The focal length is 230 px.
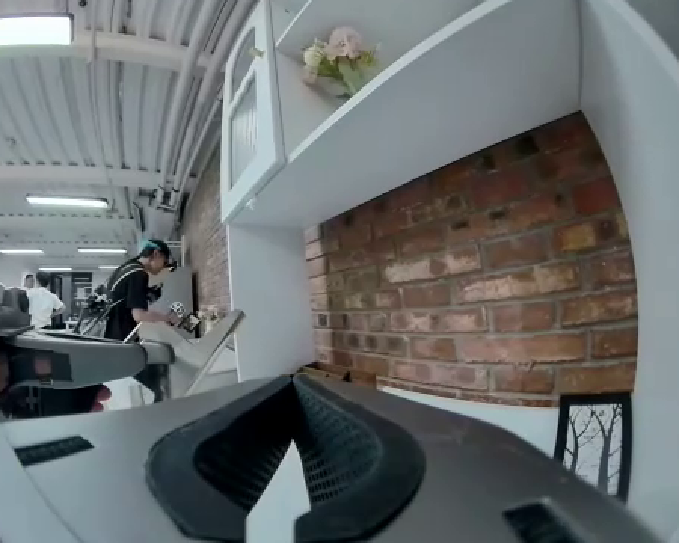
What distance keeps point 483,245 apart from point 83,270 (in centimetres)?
506.4

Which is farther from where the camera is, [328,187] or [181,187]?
[181,187]

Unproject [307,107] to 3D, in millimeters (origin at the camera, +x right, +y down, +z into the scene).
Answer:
(-52, -320, 384)

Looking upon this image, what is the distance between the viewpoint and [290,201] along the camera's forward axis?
46.7cm

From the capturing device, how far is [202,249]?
1.949 m

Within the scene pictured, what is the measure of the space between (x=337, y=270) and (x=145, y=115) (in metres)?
2.464

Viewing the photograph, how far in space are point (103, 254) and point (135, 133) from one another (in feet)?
8.647

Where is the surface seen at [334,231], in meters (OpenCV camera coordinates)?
(-0.015, -0.124, 0.702)

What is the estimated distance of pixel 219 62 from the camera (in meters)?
1.015

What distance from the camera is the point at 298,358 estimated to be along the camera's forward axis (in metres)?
0.609

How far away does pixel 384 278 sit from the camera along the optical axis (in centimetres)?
58.3

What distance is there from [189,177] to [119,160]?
3.279ft

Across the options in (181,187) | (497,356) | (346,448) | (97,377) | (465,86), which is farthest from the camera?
(181,187)

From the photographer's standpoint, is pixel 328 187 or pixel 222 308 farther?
pixel 222 308

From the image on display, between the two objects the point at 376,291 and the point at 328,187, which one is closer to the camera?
the point at 328,187

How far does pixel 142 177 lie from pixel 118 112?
3.588 feet

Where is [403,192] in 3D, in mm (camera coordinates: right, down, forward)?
(157, -187, 534)

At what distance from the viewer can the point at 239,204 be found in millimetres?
440

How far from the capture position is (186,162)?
186.2 cm

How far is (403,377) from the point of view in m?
0.538

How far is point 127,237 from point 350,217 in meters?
4.422

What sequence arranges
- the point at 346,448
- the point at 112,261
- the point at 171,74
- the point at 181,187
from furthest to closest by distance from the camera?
the point at 112,261 → the point at 181,187 → the point at 171,74 → the point at 346,448

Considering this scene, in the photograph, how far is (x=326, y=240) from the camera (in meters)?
0.727
